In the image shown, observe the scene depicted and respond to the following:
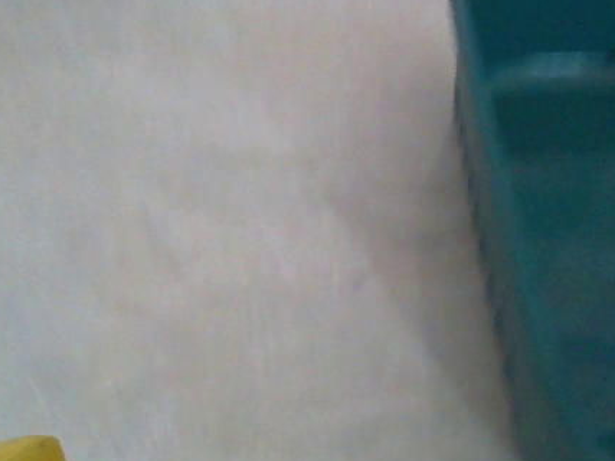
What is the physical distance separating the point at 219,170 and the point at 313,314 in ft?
0.28

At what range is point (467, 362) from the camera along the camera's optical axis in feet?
0.64

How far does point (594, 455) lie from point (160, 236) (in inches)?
7.04

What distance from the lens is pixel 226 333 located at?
0.682 feet

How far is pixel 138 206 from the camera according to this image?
0.814 feet

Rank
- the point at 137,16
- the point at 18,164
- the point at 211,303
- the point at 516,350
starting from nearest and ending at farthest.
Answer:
1. the point at 516,350
2. the point at 211,303
3. the point at 18,164
4. the point at 137,16

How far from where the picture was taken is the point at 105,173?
0.26 meters

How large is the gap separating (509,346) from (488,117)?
7.2cm

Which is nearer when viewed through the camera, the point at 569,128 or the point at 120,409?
the point at 120,409

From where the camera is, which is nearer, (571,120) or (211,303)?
(211,303)

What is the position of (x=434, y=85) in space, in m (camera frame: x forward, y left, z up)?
(0.289, -0.065, 0.074)

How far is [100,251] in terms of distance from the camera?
234 millimetres

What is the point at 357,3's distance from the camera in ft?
1.11

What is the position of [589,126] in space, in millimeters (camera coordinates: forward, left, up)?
(261, -134, 50)

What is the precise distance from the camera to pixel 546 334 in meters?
0.13

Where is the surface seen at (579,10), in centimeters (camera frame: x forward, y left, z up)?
(25.1, -12.4, 10.0)

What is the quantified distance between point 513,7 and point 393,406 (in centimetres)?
18.2

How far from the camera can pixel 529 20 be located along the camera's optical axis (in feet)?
0.83

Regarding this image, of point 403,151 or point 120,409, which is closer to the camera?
point 120,409

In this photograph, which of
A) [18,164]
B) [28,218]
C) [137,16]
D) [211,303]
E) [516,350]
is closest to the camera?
[516,350]

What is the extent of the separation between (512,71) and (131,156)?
18.5 centimetres

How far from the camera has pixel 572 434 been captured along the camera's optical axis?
0.383 feet

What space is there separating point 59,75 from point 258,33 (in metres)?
0.11
